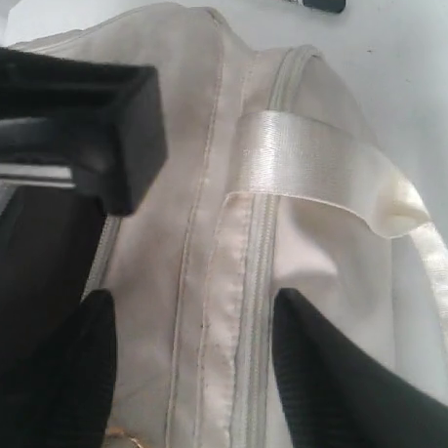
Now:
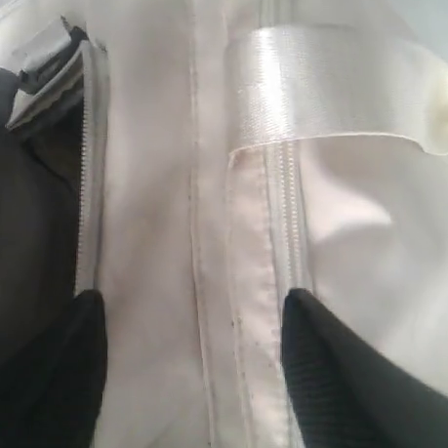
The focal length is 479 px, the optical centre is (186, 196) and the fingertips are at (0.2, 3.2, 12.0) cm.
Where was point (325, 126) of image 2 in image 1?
[302, 190]
